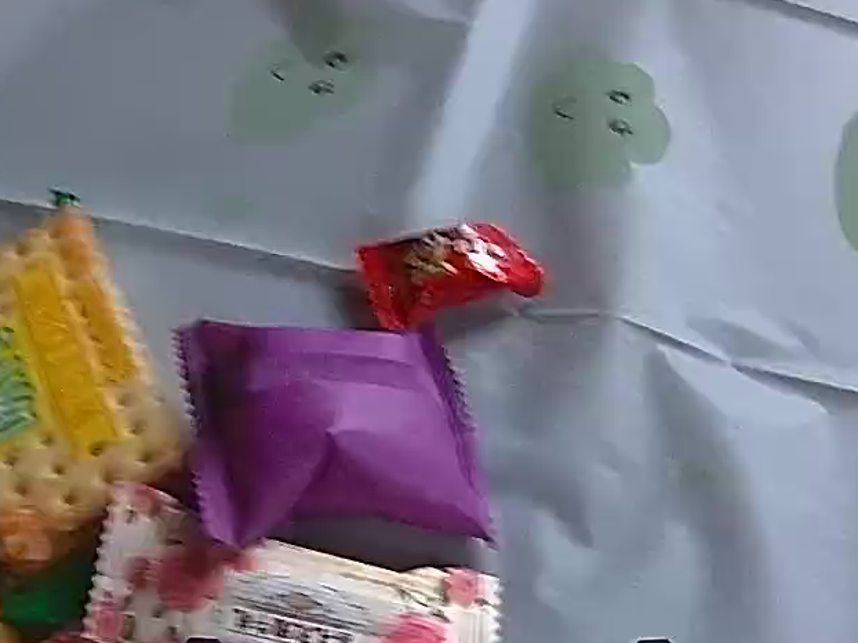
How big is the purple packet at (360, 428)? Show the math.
Real size ≈ 5.8 cm
Edge pixels: (195, 435), (471, 424)
Size in pixels = √((471 - 195)² + (435 - 424)²) = 276 px
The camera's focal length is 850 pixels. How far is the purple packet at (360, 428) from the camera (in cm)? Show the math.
Depth = focal length × real size / size in pixels = 850 × 5.8 / 276 = 17.9 cm
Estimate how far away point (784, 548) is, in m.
0.181
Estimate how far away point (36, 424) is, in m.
0.175
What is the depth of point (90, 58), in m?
0.258
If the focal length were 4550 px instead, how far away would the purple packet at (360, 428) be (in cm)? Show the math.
Depth = focal length × real size / size in pixels = 4550 × 5.8 / 276 = 95.6 cm
